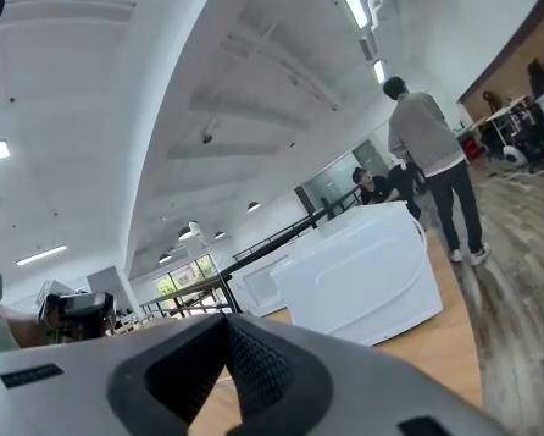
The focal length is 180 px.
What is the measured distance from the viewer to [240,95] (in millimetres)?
3296

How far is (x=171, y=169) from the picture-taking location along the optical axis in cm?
395.5

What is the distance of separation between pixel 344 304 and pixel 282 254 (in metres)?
0.469

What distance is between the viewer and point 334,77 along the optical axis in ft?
13.299

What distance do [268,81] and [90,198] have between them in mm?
4652

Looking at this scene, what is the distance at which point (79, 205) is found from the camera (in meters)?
2.821

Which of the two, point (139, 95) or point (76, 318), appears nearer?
point (76, 318)

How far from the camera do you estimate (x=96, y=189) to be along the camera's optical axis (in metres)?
2.880

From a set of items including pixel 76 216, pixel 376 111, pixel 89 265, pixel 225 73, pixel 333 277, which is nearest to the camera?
pixel 333 277

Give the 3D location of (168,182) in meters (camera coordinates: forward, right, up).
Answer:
(4.366, -2.701, 0.987)

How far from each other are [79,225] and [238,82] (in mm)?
5245

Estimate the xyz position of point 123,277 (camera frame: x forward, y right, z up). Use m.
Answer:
(3.975, -4.117, -1.709)

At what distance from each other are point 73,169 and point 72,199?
101.2 cm

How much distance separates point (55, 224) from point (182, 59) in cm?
510.2

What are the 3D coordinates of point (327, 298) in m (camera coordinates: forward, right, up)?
(0.361, 0.117, -0.160)

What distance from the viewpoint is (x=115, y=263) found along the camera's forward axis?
398.2 cm

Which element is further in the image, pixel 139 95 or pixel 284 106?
pixel 284 106

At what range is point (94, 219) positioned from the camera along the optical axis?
138.81 inches

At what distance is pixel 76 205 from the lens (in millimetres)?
2737

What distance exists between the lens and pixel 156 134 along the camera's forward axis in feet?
3.837

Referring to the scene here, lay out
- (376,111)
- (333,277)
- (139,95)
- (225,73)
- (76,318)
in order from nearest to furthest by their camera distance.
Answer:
(76,318) → (333,277) → (139,95) → (225,73) → (376,111)

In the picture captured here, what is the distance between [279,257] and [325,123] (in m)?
6.573
